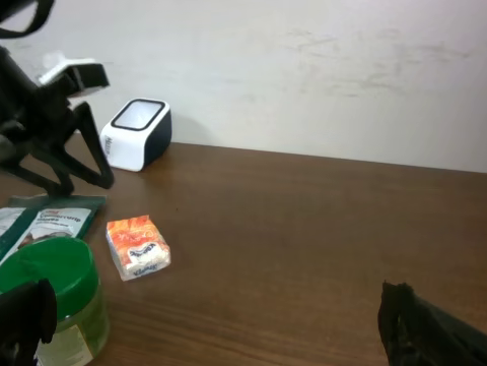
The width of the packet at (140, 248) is 5.3 centimeters.
